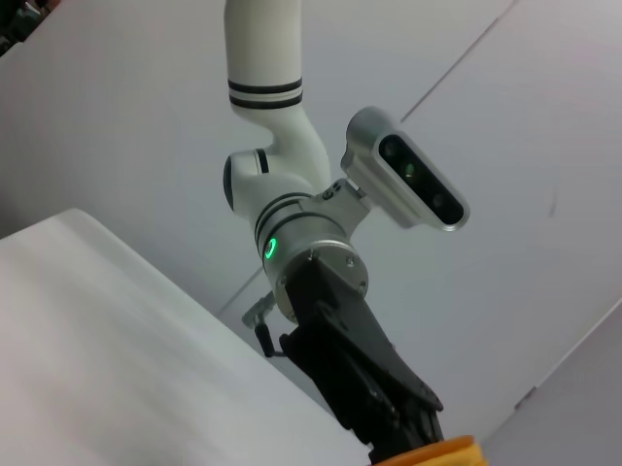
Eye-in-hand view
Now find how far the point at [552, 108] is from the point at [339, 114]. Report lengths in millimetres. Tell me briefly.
Taking depth into account, the point at [339, 114] and the point at [552, 108] are 307 millimetres apart.
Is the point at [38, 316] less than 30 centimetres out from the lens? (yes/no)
No.
